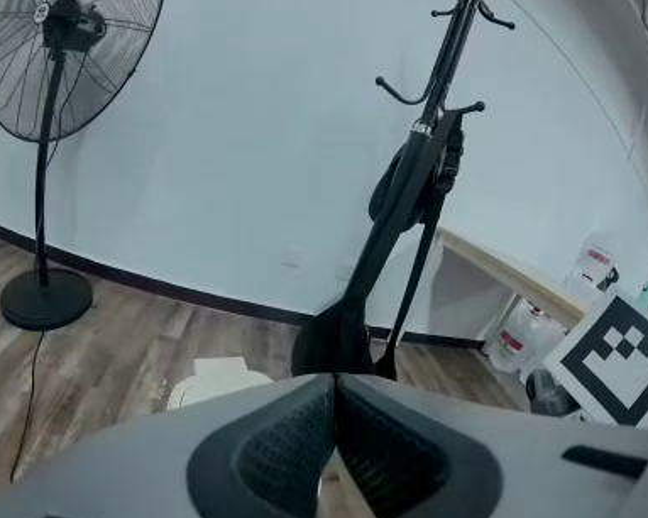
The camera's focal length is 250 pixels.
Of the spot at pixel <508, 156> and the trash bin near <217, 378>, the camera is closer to the trash bin near <217, 378>.
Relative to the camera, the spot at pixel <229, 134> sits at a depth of 98.6 cm.
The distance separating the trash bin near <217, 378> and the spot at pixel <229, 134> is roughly 93.9 cm.
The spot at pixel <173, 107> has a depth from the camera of 89.1 cm.
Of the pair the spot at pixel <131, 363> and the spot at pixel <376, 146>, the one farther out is the spot at pixel <376, 146>.
